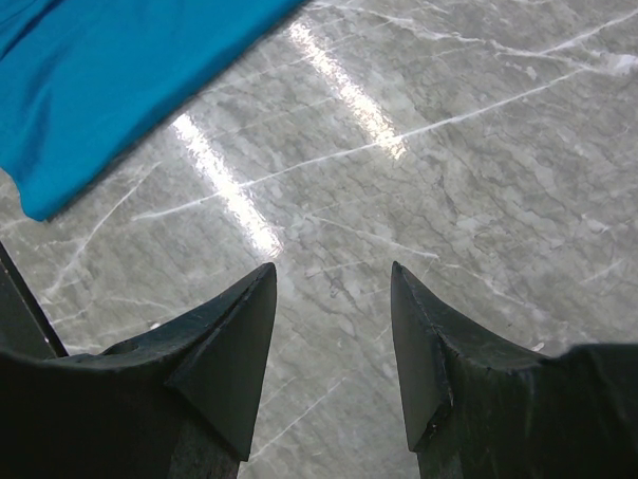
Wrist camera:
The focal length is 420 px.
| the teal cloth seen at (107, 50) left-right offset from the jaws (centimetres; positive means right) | -18.2 |
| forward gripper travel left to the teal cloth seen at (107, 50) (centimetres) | 22.4 |
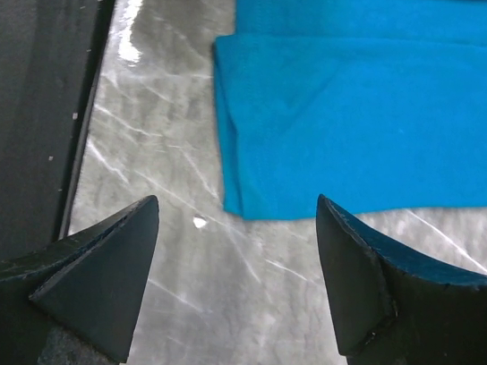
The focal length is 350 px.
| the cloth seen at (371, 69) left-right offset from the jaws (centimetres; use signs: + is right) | 8.1 |
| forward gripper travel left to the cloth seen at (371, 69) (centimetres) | 10.4 |
